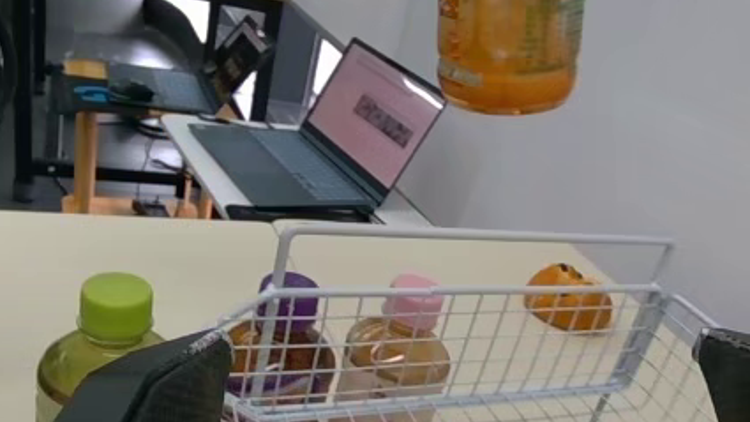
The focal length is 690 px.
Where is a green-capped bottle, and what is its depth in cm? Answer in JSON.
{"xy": [117, 301], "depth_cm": 30.0}
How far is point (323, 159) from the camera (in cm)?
129.5
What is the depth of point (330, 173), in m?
1.250
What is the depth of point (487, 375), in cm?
57.0
